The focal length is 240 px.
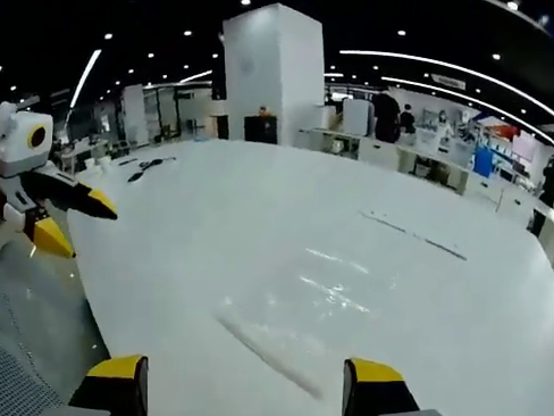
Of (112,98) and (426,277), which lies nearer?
(426,277)

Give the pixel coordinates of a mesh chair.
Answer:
(10, 340)

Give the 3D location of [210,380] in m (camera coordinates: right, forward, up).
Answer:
(-0.062, 0.187, -0.170)

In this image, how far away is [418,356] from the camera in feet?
0.694

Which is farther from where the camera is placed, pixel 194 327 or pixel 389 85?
pixel 389 85

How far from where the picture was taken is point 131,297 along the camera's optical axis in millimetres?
282

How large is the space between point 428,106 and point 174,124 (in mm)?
6593

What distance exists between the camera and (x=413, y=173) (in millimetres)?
4358

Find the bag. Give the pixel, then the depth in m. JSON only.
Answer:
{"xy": [317, 306], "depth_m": 0.293}

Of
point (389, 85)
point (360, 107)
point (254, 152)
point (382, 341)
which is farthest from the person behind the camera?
point (389, 85)

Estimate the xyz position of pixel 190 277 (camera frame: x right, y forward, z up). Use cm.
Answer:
(-13.0, 33.3, -10.4)

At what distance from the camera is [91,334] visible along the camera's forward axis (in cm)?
21.4

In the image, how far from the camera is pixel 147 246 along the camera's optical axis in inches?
16.05

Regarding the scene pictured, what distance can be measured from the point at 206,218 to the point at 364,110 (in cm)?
242.4

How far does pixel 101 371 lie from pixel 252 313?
23.1 cm

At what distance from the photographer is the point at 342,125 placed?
256.0 cm

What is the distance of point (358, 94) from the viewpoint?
5188mm

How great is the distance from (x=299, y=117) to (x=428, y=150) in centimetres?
165.0

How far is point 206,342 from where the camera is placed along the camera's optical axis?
230 millimetres
